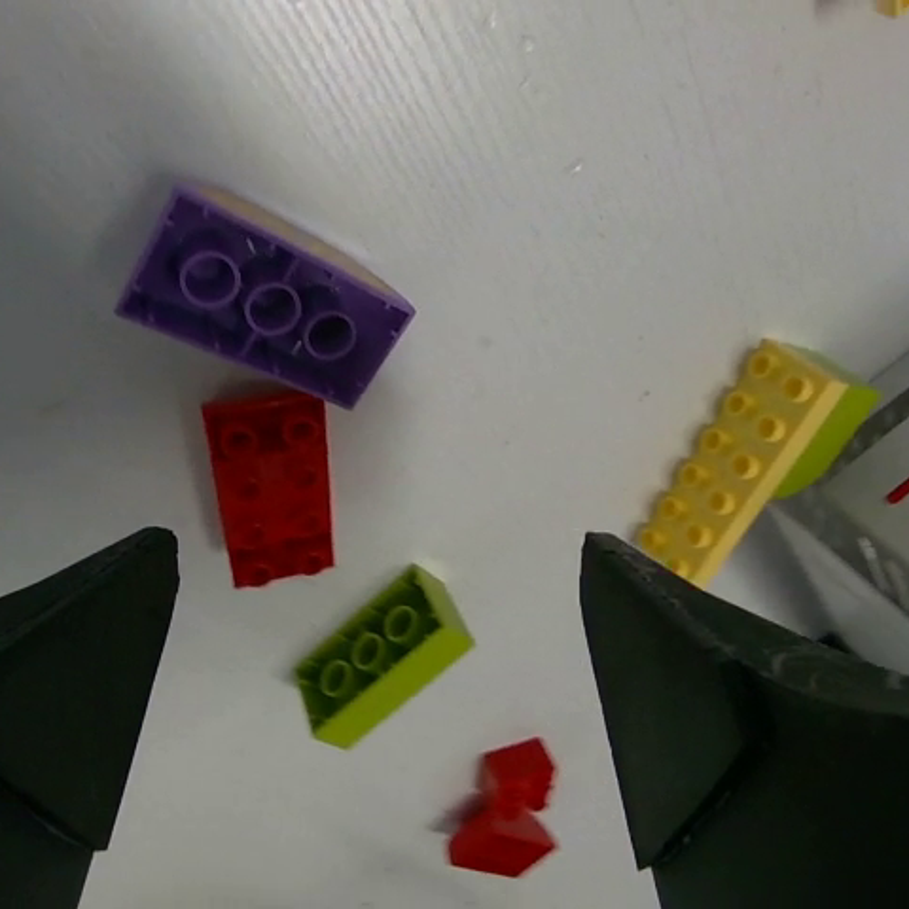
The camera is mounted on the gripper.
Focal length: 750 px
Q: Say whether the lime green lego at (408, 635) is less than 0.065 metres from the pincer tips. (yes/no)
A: No.
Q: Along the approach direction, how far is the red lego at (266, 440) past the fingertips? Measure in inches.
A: About 1.9 inches.
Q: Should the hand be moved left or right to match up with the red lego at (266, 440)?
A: Left.
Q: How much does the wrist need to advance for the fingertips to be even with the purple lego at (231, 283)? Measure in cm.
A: About 5.6 centimetres.
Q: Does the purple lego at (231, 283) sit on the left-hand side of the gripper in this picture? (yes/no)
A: Yes.
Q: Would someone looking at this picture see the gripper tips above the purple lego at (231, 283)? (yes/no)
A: No.
